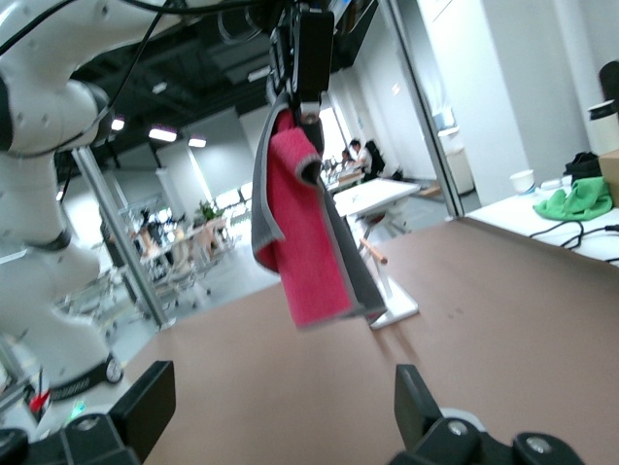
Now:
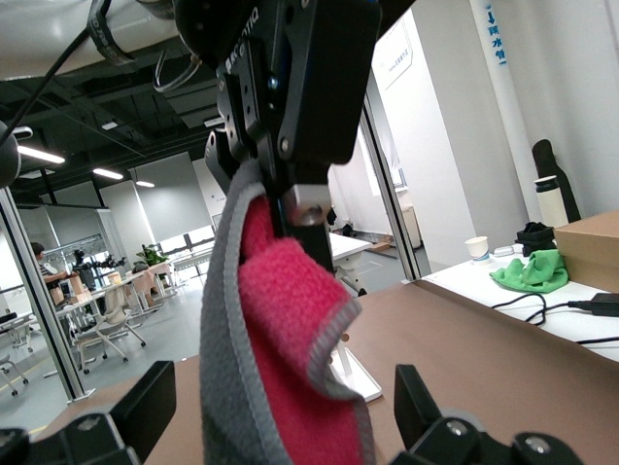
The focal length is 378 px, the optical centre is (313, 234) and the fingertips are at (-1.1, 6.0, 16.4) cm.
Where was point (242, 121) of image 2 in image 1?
[279, 72]
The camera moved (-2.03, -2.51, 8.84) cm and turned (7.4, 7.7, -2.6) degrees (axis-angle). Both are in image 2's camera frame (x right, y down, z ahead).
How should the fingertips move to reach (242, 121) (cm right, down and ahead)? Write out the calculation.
Same point in image 1: (279, 72)
Lens distortion: small
Without the rotation = (279, 72) rotated by (-7.4, -7.7, 2.6) degrees = (236, 122)
Disparity in x = 236 − 242 = -6 px, too small to triangulate
Depth by eye ≈ 20.6 cm
Right of the camera = (x − centre x) × depth / focal length = (242 − 313) × 20.6 / 378 = -3.9 cm
Down from the camera = (y − centre y) × depth / focal length = (121 − 234) × 20.6 / 378 = -6.2 cm
Offset = (right, down, depth) − fingertips = (-3.9, -6.2, 20.6) − (-1.1, 6.0, 16.4) = (-2.8, -12.2, 4.2) cm
If I closed now, would that point be between the fingertips? no
